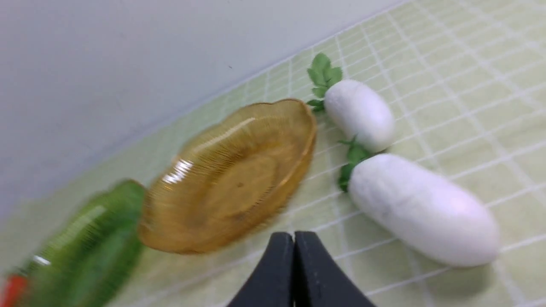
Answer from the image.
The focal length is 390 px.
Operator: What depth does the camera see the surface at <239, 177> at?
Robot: ~19.4 inches
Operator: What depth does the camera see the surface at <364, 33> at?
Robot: ~26.2 inches
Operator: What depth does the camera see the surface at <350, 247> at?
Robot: ~12.4 inches
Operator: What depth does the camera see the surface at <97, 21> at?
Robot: ~29.1 inches
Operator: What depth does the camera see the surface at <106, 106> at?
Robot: ~33.5 inches
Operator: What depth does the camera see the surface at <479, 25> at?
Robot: ~19.4 inches
